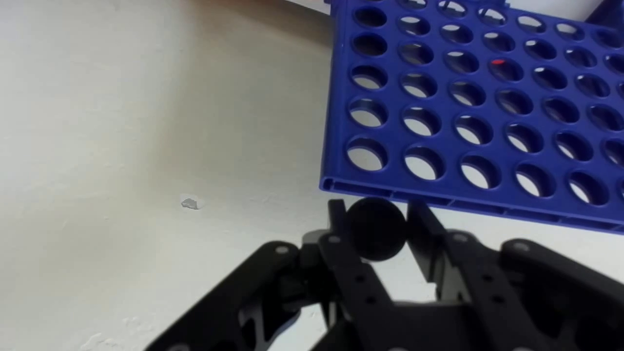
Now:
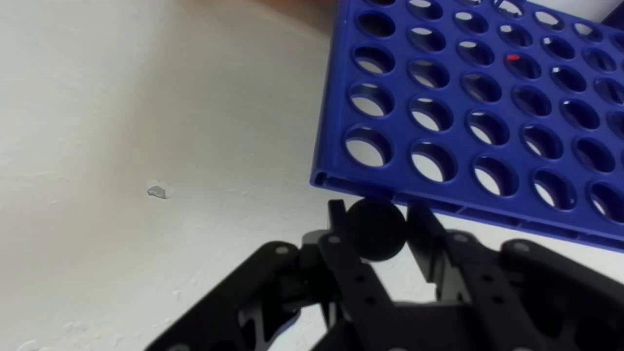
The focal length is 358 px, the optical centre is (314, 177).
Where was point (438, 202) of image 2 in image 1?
[430, 197]
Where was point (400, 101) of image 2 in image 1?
[394, 112]
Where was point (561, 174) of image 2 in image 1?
[542, 166]
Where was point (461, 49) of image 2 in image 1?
[449, 59]
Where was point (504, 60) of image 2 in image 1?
[488, 66]
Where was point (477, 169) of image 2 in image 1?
[464, 167]
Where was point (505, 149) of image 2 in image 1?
[489, 147]
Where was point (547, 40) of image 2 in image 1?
[531, 42]
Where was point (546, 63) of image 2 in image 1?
[528, 65]
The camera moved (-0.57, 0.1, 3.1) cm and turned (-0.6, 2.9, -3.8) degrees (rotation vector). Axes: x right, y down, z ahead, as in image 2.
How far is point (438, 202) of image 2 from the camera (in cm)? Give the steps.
In image 1: (430, 197)
Lens distortion: small
Corrected for the turn = (430, 197) rotated by (0.6, -2.9, 3.8) degrees = (409, 200)
Disparity in x = 409 - 438 = -29 px
Pixels from centre = 409 - 314 = 95 px
Depth = (focal length · move right - pixels from centre · move ahead) / disparity = (358 · (-0.57) - 95 · 3.1) / (-29) = (-204.06 - 294.5) / (-29) = -498.56 / (-29) = 17.2 cm
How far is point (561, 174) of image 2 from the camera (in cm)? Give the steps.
In image 1: (542, 166)
Lens distortion: small
Corrected for the turn = (542, 166) rotated by (0.6, -2.9, 3.8) degrees = (518, 177)
Disparity in x = 518 - 561 = -43 px
Pixels from centre = 518 - 314 = 204 px
Depth = (focal length · move right - pixels from centre · move ahead) / disparity = (358 · (-0.57) - 204 · 3.1) / (-43) = (-204.06 - 632.4) / (-43) = -836.46 / (-43) = 19.5 cm
